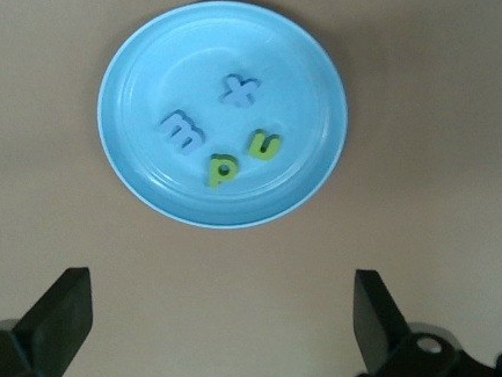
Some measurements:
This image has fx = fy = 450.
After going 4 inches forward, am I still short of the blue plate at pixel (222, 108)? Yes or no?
Yes.
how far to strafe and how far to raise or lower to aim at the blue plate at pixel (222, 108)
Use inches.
0.6 to the left / 2.3 up
